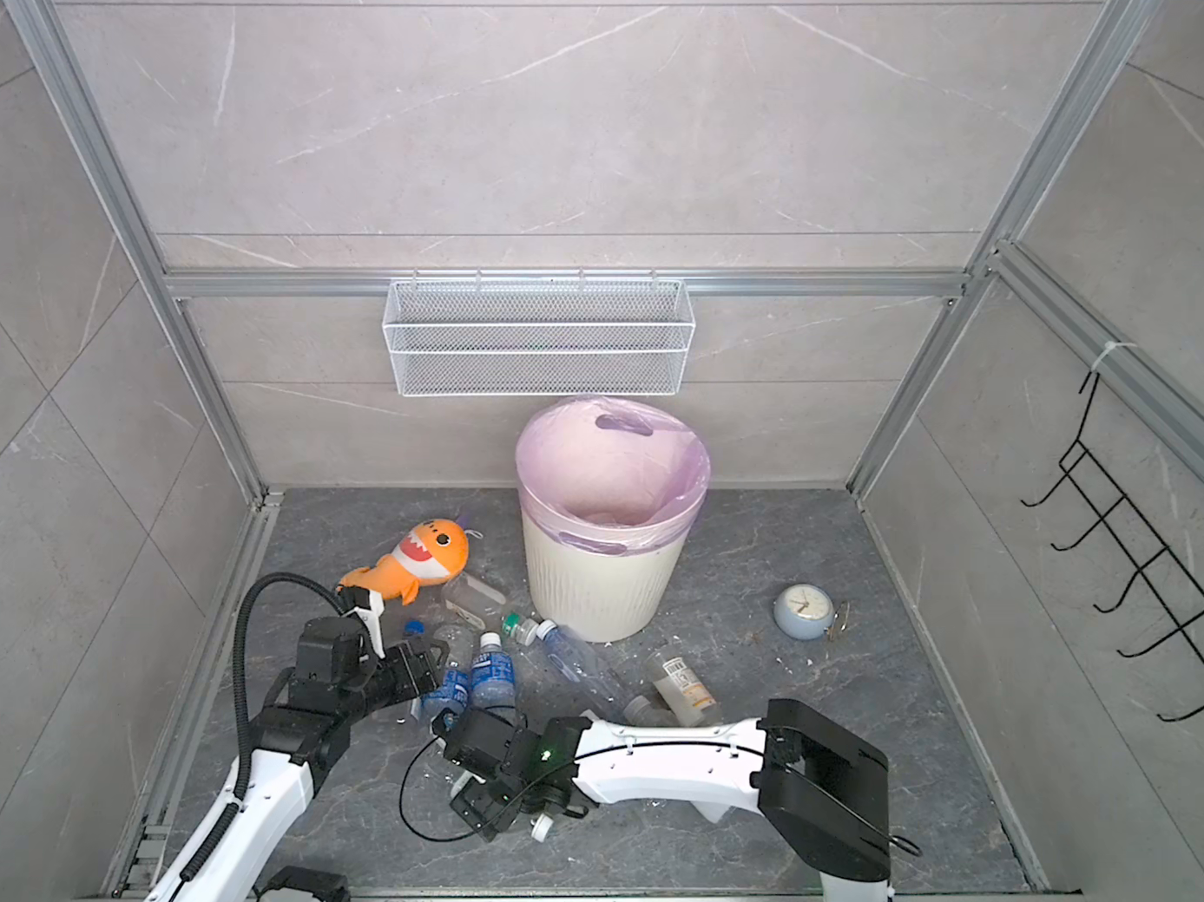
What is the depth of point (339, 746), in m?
0.605
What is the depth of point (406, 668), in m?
0.723
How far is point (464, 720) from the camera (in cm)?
67.0
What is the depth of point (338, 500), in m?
1.213
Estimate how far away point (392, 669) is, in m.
0.731
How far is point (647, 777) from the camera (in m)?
0.543
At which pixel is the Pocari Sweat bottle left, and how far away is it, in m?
(452, 694), 0.892 m
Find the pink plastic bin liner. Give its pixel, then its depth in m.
(615, 476), 1.017 m
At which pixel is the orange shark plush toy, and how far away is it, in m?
(431, 552), 1.017 m
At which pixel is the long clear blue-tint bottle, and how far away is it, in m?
(571, 653), 0.945 m
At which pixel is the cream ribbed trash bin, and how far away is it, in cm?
(577, 592), 90.4 cm
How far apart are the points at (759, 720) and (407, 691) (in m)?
0.394
